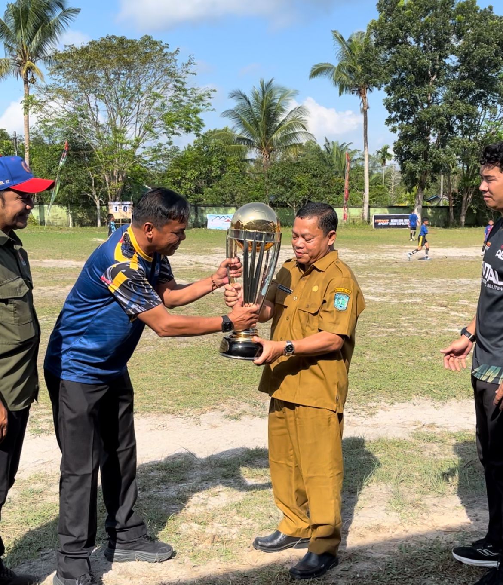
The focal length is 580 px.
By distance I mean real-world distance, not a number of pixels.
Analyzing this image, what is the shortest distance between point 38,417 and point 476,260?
18.2 m

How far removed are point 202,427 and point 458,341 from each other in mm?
2555

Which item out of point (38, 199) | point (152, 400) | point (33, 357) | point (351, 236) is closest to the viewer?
point (33, 357)

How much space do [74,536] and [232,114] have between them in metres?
41.3

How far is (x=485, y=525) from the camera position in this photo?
3521 millimetres

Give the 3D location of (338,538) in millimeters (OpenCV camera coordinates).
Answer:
(464, 1307, 3090)

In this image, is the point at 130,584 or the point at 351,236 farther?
the point at 351,236

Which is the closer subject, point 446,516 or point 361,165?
point 446,516

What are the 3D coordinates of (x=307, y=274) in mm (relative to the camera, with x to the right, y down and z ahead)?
(313, -102, 3277)

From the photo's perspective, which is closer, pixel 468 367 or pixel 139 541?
pixel 139 541

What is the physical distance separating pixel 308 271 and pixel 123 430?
4.50 ft

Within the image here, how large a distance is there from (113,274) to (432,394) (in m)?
4.18

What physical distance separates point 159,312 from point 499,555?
2.13m

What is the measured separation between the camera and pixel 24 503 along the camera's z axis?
3.74 m

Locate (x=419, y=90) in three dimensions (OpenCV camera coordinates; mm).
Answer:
(11238, -13520, 38875)

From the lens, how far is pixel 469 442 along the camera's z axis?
477cm

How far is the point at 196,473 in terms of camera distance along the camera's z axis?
4.21 metres

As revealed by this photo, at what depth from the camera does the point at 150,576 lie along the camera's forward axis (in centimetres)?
306

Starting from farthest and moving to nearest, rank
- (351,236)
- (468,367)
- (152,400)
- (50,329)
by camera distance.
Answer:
(351,236)
(50,329)
(468,367)
(152,400)

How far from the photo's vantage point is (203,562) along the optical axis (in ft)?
10.3

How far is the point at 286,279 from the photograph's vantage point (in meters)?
3.41

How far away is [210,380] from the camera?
6469mm

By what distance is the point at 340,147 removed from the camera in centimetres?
5175
